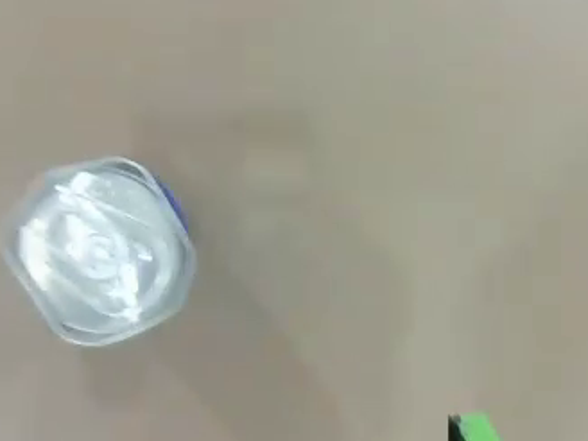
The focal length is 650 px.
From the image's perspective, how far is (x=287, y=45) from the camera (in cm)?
32.4

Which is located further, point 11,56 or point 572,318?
point 572,318

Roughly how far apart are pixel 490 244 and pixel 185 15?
0.661ft

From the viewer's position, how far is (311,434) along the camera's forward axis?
32.7 cm

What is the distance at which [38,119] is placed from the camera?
0.302 meters

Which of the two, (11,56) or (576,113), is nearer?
(11,56)

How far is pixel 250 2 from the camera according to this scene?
1.051 feet

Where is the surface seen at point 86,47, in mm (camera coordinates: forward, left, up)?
(306, 102, 88)

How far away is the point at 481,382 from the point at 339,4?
0.719 ft

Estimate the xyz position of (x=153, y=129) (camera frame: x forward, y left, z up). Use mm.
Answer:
(313, 69, 45)

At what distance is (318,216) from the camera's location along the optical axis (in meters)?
0.327

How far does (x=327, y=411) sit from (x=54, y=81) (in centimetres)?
22.0

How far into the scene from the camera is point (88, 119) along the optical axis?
1.007 ft

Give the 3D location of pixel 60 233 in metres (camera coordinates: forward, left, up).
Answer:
(0.176, 0.067, -0.003)

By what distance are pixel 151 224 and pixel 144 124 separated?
0.145 meters

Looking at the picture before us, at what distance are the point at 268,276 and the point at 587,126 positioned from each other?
208 mm

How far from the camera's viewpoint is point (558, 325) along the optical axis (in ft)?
1.158

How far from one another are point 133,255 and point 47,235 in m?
0.026

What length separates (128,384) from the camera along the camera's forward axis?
12.25 inches

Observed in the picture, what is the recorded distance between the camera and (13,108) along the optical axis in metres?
0.300
